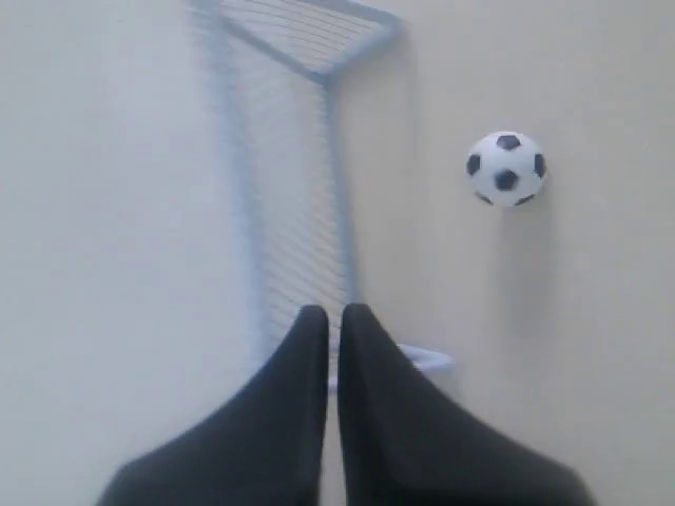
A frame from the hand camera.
> How far across, left or right, is the soccer ball from the jaws, in mm? Reply in plain English.
Should be 83 mm to the right.
> Does the TCP fall short of the soccer ball after 120 mm along its heading?
yes
